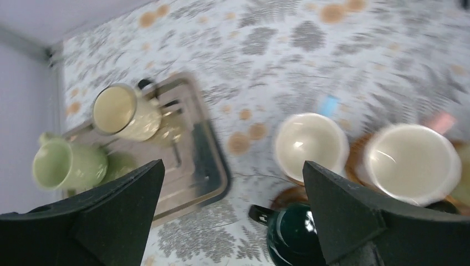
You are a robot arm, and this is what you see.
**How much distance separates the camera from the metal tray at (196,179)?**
43.0 cm

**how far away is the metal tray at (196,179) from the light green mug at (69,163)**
21.3 cm

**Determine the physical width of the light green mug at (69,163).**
7.8 cm

